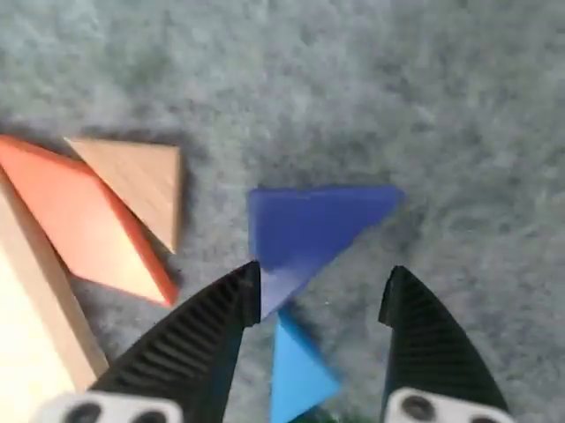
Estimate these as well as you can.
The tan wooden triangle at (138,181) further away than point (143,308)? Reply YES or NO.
NO

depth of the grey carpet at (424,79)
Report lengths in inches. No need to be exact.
I'd estimate 5 in.

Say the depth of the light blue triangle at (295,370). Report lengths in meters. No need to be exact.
0.14 m.

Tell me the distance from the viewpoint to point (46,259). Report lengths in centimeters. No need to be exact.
Approximately 13 cm.

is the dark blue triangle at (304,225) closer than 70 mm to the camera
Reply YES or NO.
NO

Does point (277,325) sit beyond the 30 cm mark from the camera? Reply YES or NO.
NO

